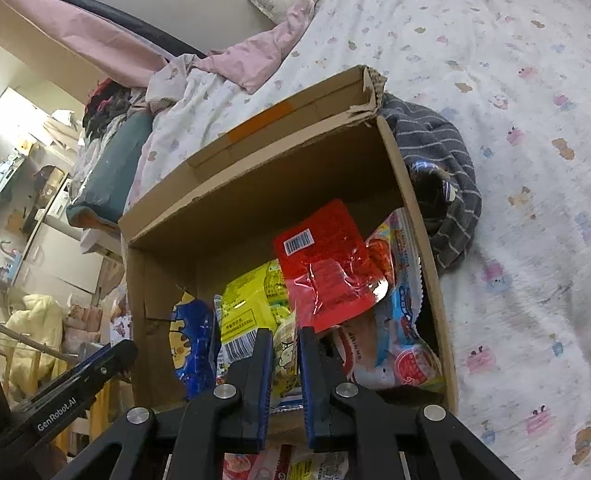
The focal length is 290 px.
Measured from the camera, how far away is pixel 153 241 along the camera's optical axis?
279 mm

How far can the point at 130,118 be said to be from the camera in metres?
0.704

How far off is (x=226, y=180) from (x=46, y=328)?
2.239 meters

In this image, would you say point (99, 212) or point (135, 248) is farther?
point (99, 212)

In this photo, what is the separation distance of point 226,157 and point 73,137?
297.3cm

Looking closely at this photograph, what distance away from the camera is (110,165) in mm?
541

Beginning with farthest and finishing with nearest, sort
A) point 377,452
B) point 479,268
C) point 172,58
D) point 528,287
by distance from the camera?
point 172,58 > point 479,268 > point 528,287 > point 377,452

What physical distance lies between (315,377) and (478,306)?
0.572ft

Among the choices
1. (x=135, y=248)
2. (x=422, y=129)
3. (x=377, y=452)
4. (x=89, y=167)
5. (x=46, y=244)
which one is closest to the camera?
(x=377, y=452)

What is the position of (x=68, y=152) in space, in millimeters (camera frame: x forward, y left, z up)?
(2163, 2327, 975)

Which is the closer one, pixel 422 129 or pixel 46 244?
pixel 422 129

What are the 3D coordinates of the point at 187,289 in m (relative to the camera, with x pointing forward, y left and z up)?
(0.333, 0.134, -0.061)

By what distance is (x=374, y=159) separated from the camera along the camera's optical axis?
0.200 m

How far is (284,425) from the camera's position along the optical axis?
16.0 cm

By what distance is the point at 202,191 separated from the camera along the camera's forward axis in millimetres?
221

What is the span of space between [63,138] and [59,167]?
0.301 m

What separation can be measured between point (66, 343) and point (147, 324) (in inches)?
82.24

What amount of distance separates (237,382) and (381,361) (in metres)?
0.109

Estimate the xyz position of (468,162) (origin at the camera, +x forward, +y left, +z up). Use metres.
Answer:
(0.208, -0.150, 0.070)

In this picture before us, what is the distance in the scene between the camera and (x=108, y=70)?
0.711m

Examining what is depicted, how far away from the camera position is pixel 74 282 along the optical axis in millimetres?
1954

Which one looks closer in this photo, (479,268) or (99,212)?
(479,268)

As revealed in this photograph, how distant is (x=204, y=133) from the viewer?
0.579 m
